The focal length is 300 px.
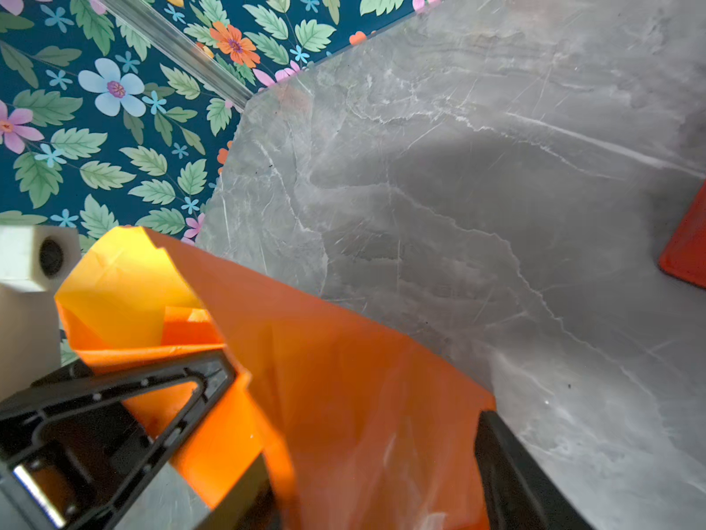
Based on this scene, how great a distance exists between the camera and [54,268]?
0.608 feet

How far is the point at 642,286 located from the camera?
0.152 meters

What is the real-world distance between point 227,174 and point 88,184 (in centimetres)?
21.8

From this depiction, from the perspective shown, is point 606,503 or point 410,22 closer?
point 606,503

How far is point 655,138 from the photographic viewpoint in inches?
6.46

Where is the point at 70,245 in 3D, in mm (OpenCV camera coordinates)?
(-162, -11, 196)

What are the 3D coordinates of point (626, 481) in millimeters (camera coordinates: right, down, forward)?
(141, 105, 138)

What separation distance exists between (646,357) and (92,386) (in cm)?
26.4

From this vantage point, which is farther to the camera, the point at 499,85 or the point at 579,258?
the point at 499,85

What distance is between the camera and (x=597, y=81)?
0.197m

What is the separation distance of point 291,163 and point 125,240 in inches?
14.36

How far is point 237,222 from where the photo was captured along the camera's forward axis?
0.519 m

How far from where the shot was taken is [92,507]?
13.4cm

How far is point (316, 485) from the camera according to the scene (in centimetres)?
6.5

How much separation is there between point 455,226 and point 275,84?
1.710 feet

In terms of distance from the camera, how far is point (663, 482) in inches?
5.09

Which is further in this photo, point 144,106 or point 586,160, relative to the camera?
point 144,106

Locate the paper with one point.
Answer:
(349, 390)
